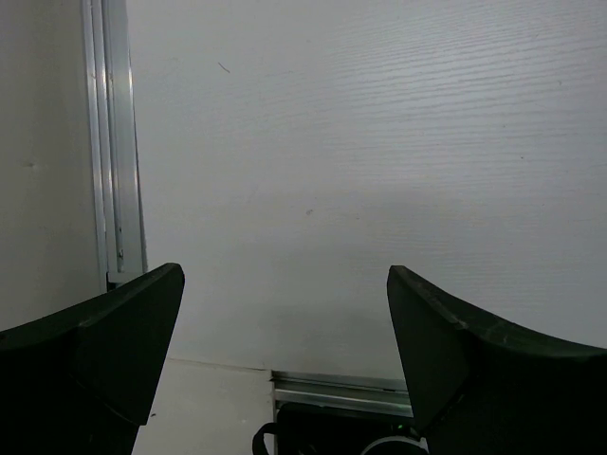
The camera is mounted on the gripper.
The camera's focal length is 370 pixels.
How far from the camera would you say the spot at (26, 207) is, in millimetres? 316 mm
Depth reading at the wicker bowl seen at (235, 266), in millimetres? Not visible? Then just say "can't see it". can't see it
